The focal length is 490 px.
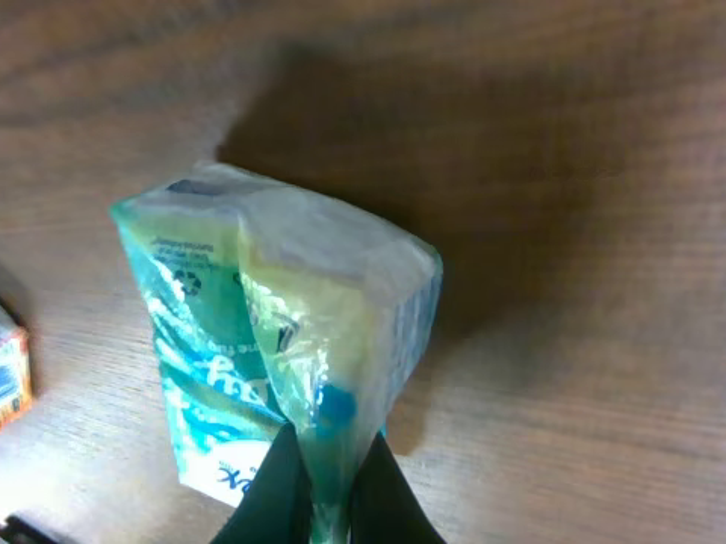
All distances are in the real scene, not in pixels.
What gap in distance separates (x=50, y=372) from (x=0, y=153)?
4.23 inches

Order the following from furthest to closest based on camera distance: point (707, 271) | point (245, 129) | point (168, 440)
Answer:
point (168, 440)
point (245, 129)
point (707, 271)

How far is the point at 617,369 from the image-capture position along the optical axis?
7.8 centimetres

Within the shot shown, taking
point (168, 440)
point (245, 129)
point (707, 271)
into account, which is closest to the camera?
point (707, 271)

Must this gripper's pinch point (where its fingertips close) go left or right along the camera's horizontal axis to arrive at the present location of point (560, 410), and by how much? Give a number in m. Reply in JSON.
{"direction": "right", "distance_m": 0.041}

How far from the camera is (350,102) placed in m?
0.076

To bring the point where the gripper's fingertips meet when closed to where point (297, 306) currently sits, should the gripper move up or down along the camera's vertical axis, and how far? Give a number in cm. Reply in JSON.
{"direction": "up", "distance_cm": 3.0}

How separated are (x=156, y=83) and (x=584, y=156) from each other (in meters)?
0.077

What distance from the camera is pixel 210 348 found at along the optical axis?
0.288ft

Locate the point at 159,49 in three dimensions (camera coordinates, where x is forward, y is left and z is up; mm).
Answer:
(88, 38, 41)

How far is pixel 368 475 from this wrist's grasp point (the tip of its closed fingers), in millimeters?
24

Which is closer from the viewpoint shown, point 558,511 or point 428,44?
point 428,44

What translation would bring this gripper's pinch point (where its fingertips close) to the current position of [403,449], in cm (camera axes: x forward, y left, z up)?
(1.8, -1.6, -0.6)

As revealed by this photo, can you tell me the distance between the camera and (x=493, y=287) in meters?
0.081

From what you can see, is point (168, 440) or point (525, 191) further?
point (168, 440)

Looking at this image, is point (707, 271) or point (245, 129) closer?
point (707, 271)

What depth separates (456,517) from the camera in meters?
0.116

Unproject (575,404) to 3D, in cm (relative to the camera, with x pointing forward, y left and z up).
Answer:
(8.5, -3.6, -2.2)

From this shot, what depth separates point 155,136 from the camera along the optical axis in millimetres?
99

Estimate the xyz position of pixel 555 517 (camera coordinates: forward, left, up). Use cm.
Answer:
(10.1, -3.9, -4.9)

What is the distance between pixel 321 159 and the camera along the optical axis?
0.274ft

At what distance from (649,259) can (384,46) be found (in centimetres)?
4.6

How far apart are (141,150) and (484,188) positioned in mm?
74

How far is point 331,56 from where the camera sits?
0.241 ft

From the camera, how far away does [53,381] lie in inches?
8.02

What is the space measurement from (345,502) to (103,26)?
0.319 feet

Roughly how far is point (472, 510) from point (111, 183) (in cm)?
11.4
